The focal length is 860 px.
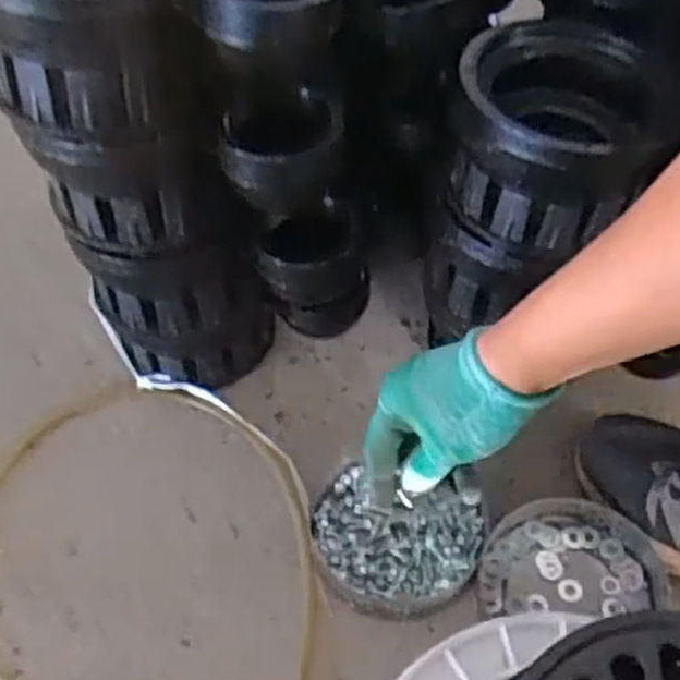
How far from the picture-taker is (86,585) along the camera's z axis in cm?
63.3

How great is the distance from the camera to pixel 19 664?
592 millimetres

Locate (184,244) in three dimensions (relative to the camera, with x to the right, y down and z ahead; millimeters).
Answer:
(-105, -63, 590)

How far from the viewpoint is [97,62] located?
485 mm

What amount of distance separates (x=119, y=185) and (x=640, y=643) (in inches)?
15.87

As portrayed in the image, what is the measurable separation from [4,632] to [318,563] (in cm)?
23.3

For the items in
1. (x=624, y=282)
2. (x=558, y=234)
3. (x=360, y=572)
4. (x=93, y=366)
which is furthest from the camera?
(x=93, y=366)

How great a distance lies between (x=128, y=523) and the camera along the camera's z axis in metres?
0.667

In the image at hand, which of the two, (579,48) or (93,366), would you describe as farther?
(93,366)

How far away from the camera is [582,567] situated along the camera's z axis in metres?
0.637

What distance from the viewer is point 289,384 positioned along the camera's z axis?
0.747 metres

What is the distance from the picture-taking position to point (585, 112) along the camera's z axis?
2.000ft

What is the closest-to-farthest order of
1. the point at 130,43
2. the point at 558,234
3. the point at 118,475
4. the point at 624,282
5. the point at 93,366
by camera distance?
the point at 624,282 < the point at 130,43 < the point at 558,234 < the point at 118,475 < the point at 93,366

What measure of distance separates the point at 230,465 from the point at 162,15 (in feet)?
1.151

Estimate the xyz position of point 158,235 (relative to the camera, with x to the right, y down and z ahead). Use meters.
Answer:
(-0.120, -0.067, 0.577)

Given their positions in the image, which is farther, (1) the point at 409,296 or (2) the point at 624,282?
(1) the point at 409,296

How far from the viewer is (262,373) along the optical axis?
29.56 inches

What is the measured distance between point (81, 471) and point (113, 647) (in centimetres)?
15.3

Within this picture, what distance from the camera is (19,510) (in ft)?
2.201

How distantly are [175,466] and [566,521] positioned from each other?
0.315 metres

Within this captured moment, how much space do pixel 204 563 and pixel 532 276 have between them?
0.324m

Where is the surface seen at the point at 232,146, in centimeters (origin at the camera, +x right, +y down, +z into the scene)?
(-6.1, -10.9, 50.2)

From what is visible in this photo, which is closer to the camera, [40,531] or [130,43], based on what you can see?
[130,43]
